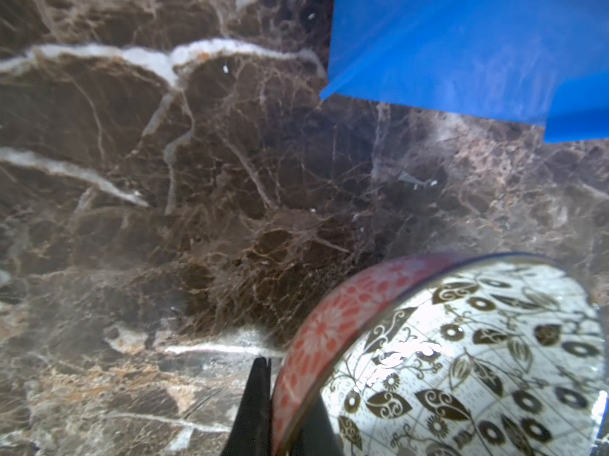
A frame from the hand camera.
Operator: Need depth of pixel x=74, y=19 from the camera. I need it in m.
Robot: Its depth is about 0.077 m.
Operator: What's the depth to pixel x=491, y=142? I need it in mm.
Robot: Close to 129 mm.
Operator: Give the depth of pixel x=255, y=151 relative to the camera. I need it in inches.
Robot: The depth is 4.0 in.
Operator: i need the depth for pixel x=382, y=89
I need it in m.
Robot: Around 0.106 m.
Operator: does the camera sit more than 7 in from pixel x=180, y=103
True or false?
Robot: False.
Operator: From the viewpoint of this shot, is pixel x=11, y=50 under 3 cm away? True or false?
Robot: False.
